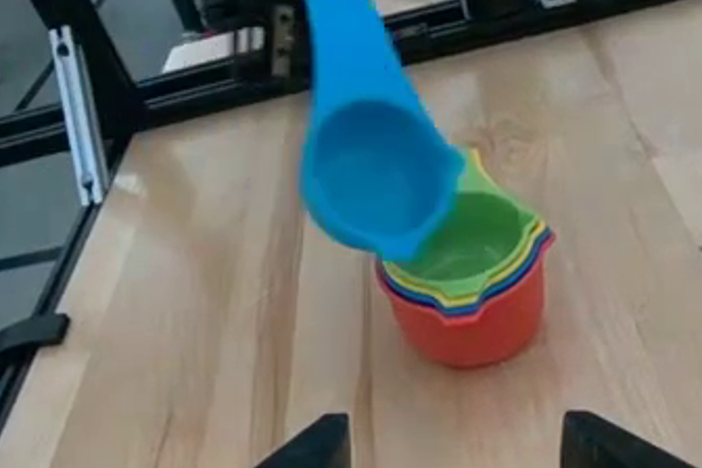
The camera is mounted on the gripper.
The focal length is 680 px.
wrist-cam vertical offset from the tool axis to the blue measuring cup at 381,166: 0.02 meters up
the orange cup at 464,341 from gripper fingertips: 0.21 meters
the blue measuring cup at 381,166 depth: 0.28 meters
required lateral move for the blue measuring cup at 381,166: left
